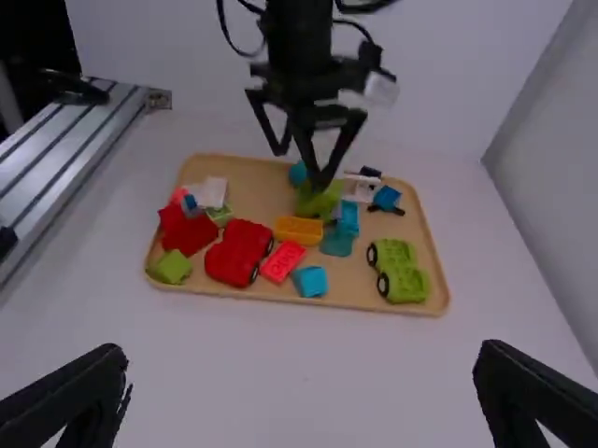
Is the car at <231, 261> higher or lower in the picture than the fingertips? higher
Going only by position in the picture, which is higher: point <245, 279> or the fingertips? point <245, 279>
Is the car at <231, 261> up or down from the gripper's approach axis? down
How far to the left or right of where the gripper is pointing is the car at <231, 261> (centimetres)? 8.2 cm to the left
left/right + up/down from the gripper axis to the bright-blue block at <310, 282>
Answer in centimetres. 1.0 cm to the right, then 17.1 cm down
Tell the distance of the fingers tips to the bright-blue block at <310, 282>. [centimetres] 33.5 cm
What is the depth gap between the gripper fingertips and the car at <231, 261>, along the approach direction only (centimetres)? 29.7 cm
